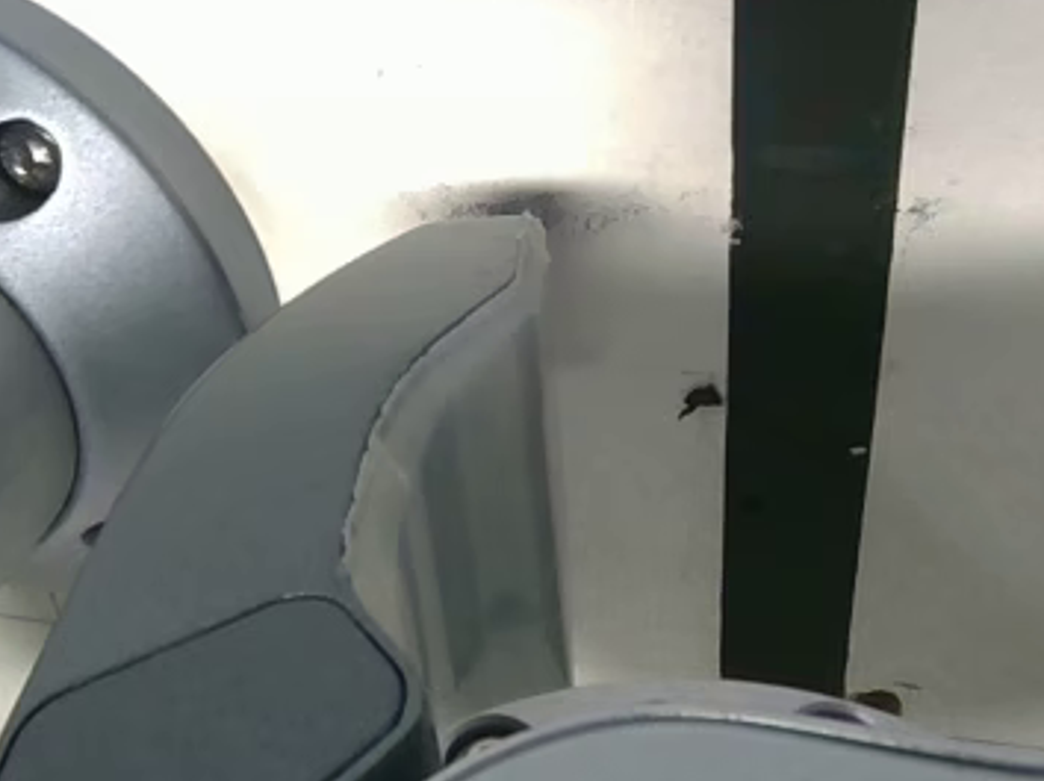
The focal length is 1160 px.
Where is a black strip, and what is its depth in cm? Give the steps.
Position in the image: (833, 190)
Opposite edges: (731, 181), (898, 198)
Size in pixels = sqrt((898 - 731)**2 + (198 - 181)**2) = 168 px
True size ~ 2.0 cm
Depth = focal length * true size / size in pixels = 1160 * 2.0 / 168 = 13.8 cm
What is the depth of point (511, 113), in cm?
14.4
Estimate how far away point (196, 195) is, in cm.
15.3
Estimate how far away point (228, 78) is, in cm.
14.9
